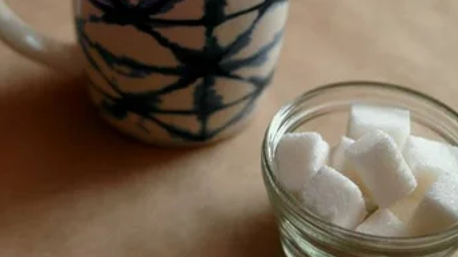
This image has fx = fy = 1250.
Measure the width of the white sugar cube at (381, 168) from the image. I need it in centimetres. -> 1.6 centimetres wide.
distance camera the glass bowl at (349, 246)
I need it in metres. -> Maybe 0.419 metres.
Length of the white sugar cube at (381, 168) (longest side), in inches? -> Roughly 1.0 inches at its longest.
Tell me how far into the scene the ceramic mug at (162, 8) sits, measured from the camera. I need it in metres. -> Maybe 0.449 metres.
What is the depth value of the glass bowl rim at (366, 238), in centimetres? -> 41.3 centimetres from the camera.
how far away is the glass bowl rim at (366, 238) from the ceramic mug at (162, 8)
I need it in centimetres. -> Around 10.9 centimetres.
